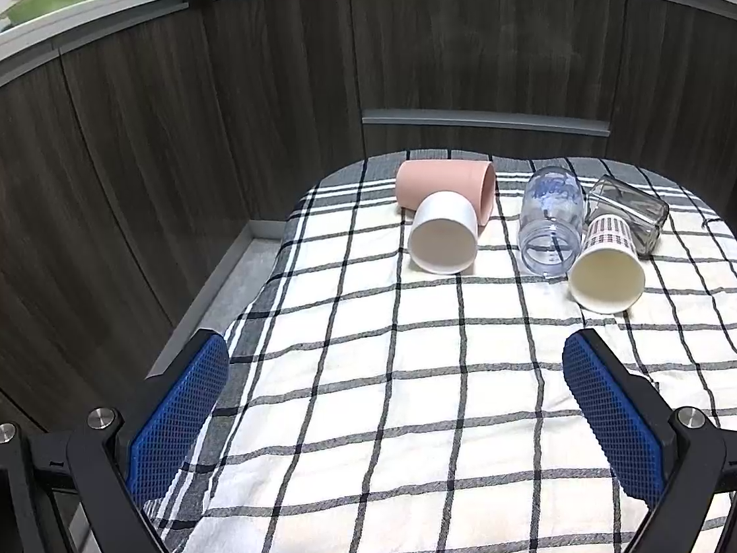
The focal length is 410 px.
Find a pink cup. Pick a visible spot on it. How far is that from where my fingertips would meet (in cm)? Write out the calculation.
Where the fingertips would meet: pixel (395, 323), depth ~ 13.1 cm
Pink cup: pixel (446, 184), depth ~ 44.2 cm
Ahead = object depth - fingertip depth = 44.2 - 13.1 = 31.1 cm
Right of the fingertips ~ 5.6 cm
Down from the fingertips ~ -7.1 cm
Distance = sqrt(ahead**2 + right**2 + down**2) = sqrt(31.1**2 + 5.6**2 + (-7.1)**2) = 32.4 cm
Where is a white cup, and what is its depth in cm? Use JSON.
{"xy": [443, 231], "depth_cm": 38.2}
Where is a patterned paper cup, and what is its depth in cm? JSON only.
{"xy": [606, 261], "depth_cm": 32.9}
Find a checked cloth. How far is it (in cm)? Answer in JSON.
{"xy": [400, 396], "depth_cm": 29.6}
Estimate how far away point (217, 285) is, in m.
1.05
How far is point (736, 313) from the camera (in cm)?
31.5
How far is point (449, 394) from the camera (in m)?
0.29
